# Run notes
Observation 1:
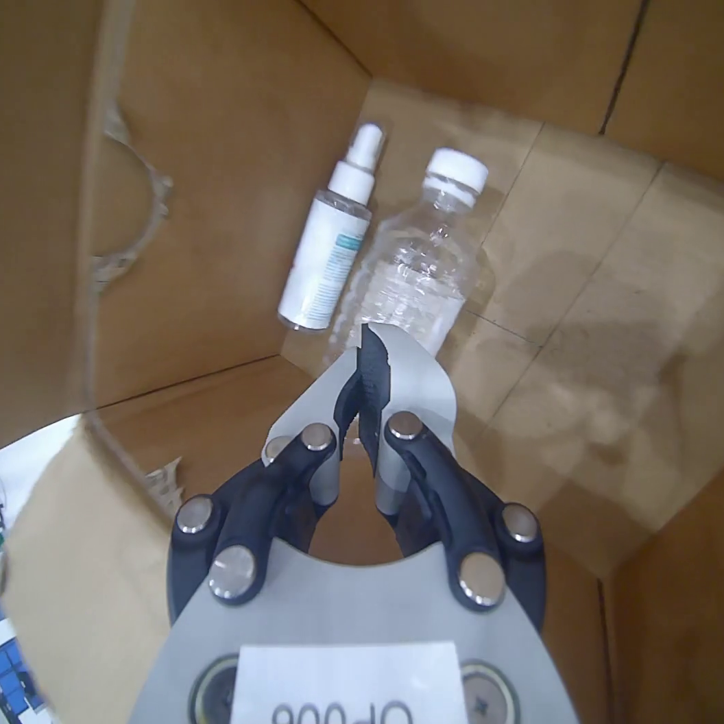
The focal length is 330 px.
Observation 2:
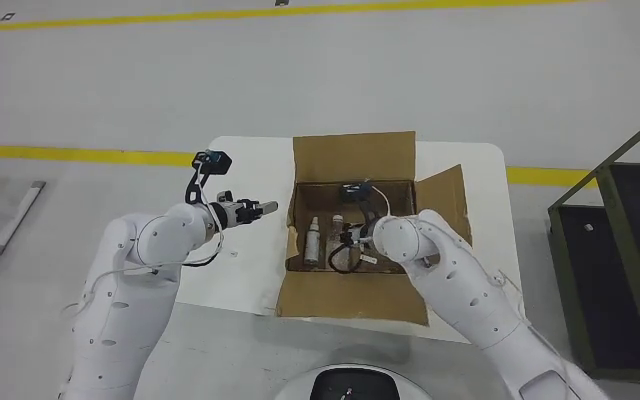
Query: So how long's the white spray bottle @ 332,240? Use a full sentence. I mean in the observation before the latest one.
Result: At full length, the white spray bottle @ 332,240 measures close to 13.9 cm.
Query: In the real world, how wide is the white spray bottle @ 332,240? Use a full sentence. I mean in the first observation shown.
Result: The real-world width of the white spray bottle @ 332,240 is close to 3.9 cm.
